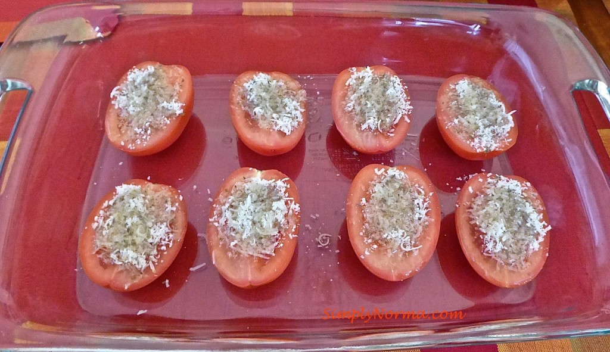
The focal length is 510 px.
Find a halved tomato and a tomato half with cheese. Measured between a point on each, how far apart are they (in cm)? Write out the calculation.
Halved tomato: pixel (252, 262), depth ≈ 29.2 cm
Tomato half with cheese: pixel (253, 226), depth ≈ 29.3 cm
Offset across the image ≈ 2.1 cm
Depth offset = 29.3 − 29.2 = 0.1 cm
Straight-line distance = √(offset across the image² + depth offset²) = √(2.1² + 0.1²) = 2.1 cm
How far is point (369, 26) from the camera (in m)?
0.372
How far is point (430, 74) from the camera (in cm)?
37.0
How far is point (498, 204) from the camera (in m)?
0.307
